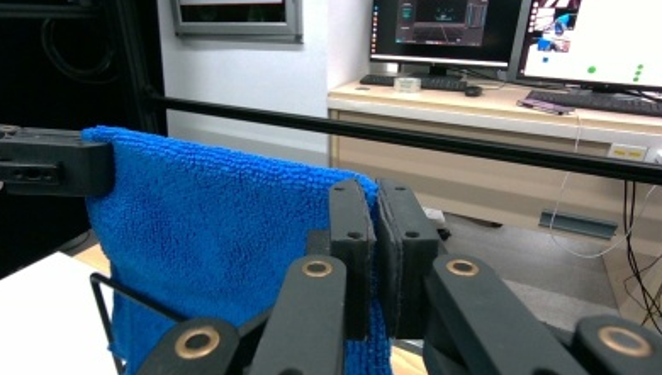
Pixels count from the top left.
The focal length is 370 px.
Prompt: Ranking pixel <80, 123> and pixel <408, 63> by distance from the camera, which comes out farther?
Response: pixel <408, 63>

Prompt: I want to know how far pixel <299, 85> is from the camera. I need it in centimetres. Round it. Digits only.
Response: 147

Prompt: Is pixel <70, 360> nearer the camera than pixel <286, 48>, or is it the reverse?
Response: pixel <70, 360>

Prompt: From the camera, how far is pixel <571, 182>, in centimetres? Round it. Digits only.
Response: 118

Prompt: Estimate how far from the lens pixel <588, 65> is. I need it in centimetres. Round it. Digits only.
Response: 132

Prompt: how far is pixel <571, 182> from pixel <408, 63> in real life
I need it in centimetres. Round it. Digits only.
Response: 87

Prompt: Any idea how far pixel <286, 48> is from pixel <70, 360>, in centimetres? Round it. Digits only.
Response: 124

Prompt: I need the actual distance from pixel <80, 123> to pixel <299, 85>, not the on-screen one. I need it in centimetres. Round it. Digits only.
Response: 88

